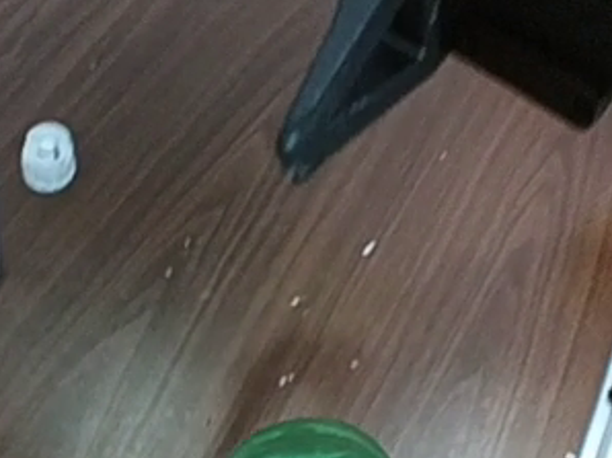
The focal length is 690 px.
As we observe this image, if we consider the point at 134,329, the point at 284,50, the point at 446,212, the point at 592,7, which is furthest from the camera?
the point at 284,50

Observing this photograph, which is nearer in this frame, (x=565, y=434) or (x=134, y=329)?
(x=134, y=329)

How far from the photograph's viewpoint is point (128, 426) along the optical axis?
1.131 ft

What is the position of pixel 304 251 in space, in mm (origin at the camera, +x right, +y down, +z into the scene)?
(-1, 14, 419)

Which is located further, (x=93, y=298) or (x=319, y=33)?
(x=319, y=33)

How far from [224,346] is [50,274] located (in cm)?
10.8

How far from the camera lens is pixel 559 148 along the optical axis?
516 mm

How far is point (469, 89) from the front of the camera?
0.520 metres

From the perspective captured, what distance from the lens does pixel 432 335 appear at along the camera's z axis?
0.412 m

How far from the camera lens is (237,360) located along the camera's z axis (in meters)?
0.376

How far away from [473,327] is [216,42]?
0.871 feet

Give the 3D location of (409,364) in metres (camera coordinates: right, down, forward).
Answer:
(0.061, 0.080, 0.399)

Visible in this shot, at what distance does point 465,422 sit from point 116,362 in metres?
0.204

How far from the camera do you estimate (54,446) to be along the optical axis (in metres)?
0.330

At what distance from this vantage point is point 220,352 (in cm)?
37.6

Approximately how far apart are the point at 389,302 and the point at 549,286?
121 mm

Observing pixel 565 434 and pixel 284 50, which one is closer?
pixel 565 434

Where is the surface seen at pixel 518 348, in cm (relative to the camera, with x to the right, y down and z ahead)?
(13.6, 7.4, 42.2)

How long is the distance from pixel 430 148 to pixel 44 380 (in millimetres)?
298

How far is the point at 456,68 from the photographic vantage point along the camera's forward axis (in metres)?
0.529

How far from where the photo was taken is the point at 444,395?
0.395 meters

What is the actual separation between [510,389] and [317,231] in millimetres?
155

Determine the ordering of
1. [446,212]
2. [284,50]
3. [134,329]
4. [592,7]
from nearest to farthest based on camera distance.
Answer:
[592,7]
[134,329]
[446,212]
[284,50]
